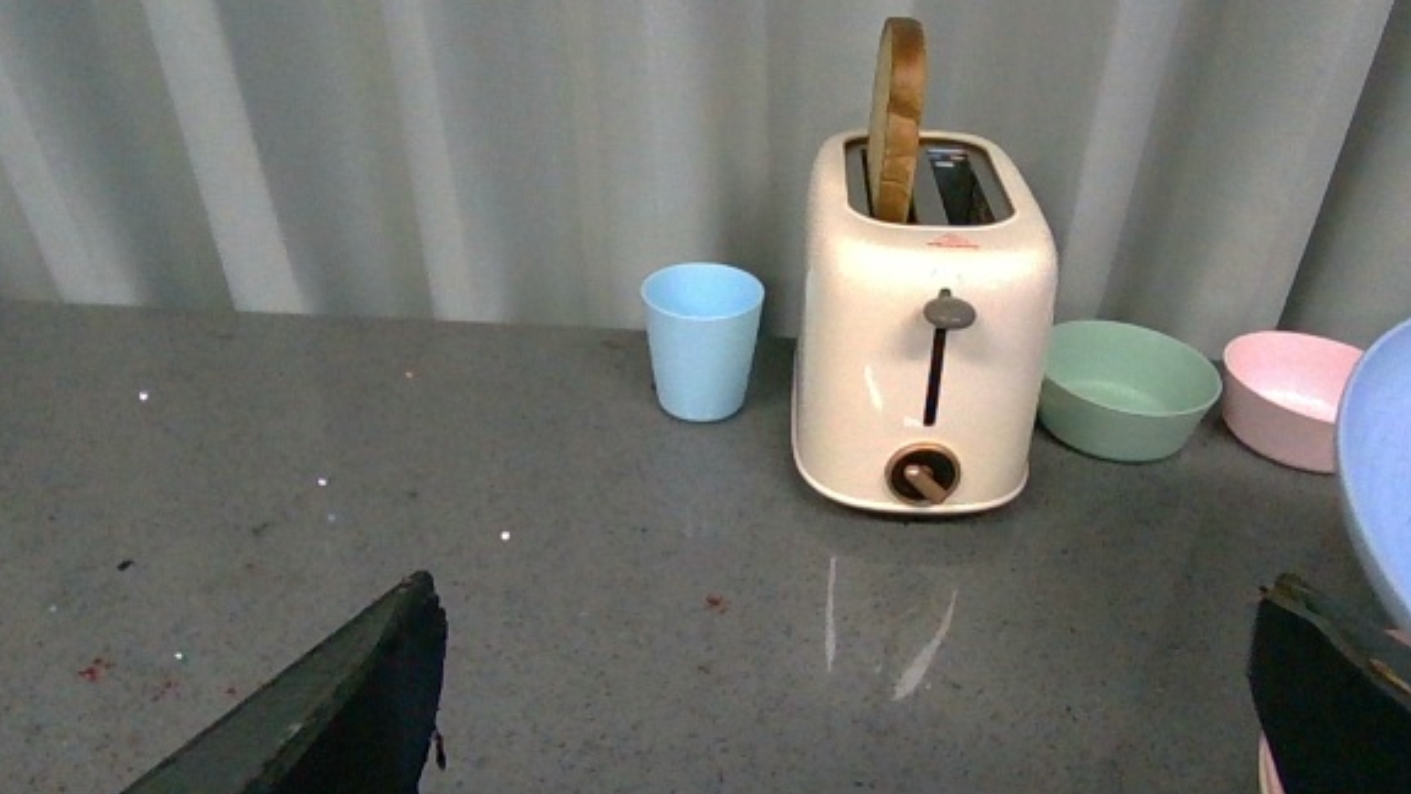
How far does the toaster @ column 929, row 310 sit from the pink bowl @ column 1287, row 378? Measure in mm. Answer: approximately 382 millimetres
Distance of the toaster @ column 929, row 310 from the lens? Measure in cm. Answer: approximately 46.7 centimetres
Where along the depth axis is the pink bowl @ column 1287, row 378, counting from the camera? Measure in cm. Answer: approximately 70.1 centimetres
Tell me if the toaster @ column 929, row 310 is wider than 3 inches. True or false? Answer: true
